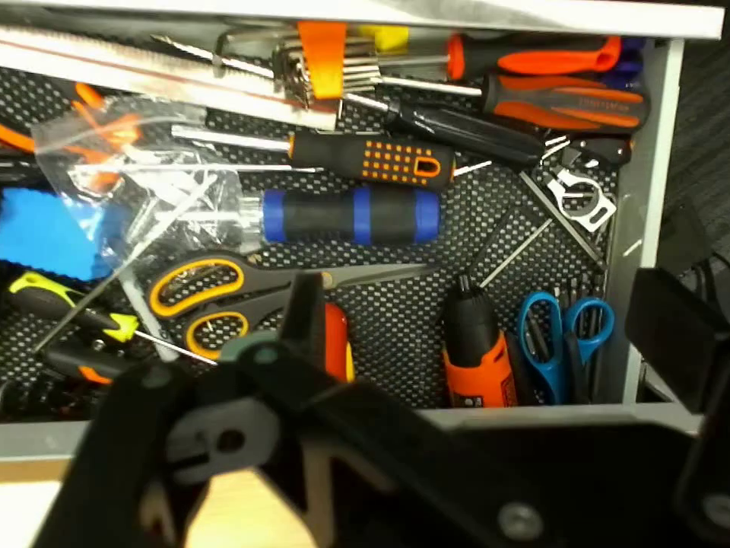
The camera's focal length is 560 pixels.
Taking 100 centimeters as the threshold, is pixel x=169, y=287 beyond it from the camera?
nope
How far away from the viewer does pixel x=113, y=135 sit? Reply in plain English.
I'd say 41.5 centimeters.
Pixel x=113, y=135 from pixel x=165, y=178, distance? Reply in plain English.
About 4.4 centimeters.
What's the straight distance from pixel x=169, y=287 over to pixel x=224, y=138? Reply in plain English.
~12.6 centimeters
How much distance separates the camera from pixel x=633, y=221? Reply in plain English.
I'd estimate 45.1 centimeters.
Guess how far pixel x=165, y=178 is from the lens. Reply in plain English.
42.6 centimeters.
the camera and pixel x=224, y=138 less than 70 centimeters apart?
yep
